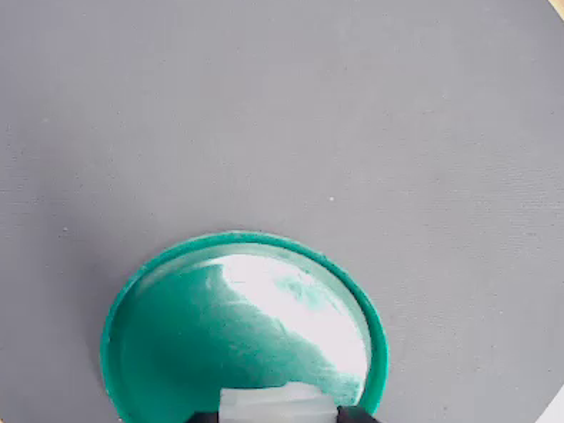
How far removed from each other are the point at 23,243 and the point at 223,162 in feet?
0.25

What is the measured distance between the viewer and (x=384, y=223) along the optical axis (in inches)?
4.74

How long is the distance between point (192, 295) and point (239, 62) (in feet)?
0.24

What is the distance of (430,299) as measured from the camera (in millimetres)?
120

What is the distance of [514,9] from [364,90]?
11.8 centimetres

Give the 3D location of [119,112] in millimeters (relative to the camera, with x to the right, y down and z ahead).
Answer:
(-51, -31, 115)

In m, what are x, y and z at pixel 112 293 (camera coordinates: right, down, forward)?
(-0.051, 0.025, 0.110)

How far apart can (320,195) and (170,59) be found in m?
0.06

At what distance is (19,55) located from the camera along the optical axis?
0.367 feet

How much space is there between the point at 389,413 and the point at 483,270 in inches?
2.34

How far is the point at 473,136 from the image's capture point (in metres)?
0.13

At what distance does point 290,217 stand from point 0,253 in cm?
10.4

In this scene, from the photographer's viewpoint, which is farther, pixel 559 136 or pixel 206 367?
pixel 559 136

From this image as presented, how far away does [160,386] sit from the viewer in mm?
106

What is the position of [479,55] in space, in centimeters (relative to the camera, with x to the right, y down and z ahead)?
(8.1, -6.3, 13.2)

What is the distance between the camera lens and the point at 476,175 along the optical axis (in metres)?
0.13

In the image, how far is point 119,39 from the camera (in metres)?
0.12

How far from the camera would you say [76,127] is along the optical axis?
11.3cm

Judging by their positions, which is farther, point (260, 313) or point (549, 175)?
point (549, 175)

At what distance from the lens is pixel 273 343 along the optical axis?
0.11 m
